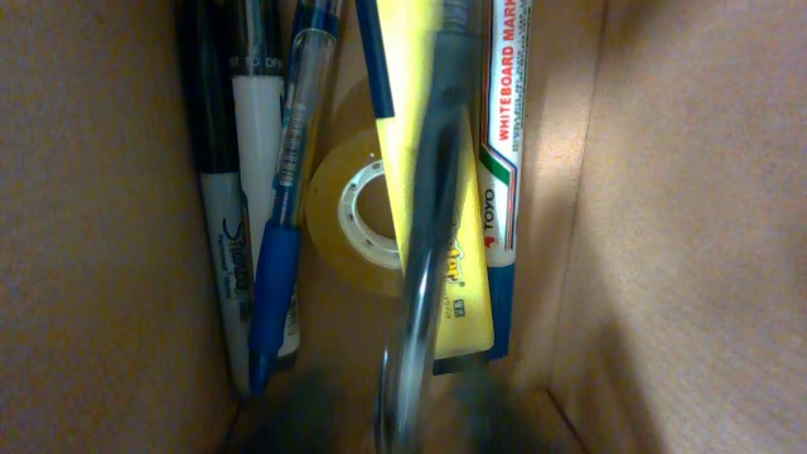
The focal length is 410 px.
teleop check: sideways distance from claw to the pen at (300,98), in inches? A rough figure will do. 1 in to the left
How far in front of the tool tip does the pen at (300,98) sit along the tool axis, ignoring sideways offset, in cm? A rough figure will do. 5 cm
